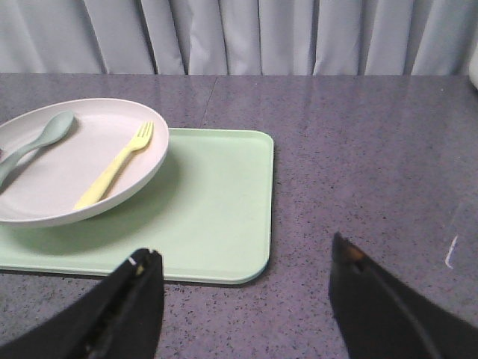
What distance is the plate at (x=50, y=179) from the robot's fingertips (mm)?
423 millimeters
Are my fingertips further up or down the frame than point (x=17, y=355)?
up
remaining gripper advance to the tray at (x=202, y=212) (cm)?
27.1 centimeters
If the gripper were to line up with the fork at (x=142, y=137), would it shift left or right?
left
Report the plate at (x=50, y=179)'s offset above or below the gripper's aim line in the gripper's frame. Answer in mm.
down: 102 millimeters
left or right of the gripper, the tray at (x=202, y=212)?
left
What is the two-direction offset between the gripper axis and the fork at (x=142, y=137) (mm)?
left: 133 millimeters, down: 62 millimeters
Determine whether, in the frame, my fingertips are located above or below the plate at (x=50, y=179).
below
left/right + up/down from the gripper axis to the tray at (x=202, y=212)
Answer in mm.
left: 44 millimeters, down: 118 millimeters
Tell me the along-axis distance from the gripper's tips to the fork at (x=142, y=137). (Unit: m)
0.382 meters
